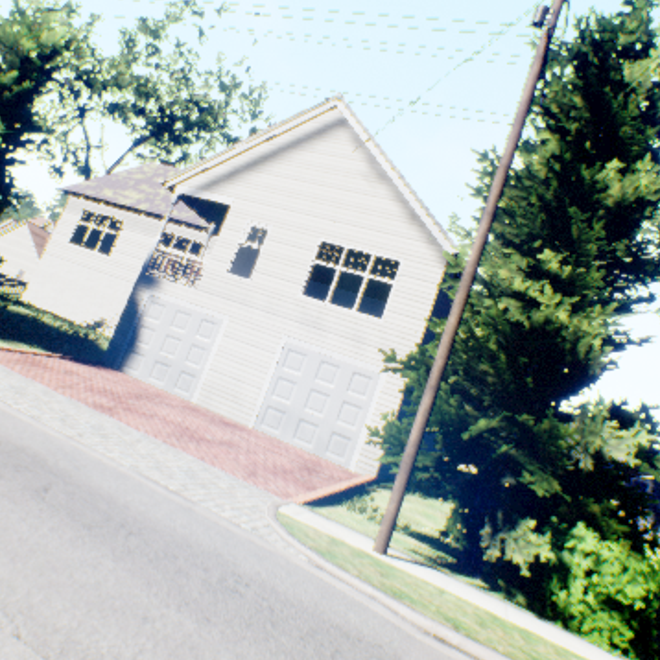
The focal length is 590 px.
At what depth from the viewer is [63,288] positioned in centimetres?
2770

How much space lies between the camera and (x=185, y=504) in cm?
794

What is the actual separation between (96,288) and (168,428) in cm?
1579

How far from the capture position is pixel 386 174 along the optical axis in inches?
742

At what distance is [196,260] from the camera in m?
20.2

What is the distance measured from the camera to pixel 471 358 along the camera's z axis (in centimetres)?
1114

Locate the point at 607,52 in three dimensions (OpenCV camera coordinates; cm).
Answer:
(566, -574, 1210)

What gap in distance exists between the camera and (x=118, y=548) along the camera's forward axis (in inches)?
214

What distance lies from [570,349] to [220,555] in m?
6.86

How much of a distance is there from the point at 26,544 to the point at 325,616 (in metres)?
2.86

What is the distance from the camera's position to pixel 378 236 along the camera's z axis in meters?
18.4

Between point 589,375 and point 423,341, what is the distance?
7183 millimetres

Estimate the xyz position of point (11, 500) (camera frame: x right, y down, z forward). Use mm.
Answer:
(-2990, 1576, 5474)

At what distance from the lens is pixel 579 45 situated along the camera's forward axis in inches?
491

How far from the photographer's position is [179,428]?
14.3m

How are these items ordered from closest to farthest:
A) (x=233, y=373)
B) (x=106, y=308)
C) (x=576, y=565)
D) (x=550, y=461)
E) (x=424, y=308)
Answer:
(x=576, y=565) < (x=550, y=461) < (x=424, y=308) < (x=233, y=373) < (x=106, y=308)

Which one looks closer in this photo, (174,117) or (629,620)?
(629,620)

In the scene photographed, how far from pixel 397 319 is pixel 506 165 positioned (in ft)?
25.8

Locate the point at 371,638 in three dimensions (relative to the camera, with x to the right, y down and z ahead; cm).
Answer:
(36, 288, 592)

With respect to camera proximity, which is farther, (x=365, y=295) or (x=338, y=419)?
(x=365, y=295)

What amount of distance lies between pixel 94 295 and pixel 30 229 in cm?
4236

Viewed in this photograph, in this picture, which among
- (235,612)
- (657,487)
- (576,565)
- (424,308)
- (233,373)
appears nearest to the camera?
(235,612)
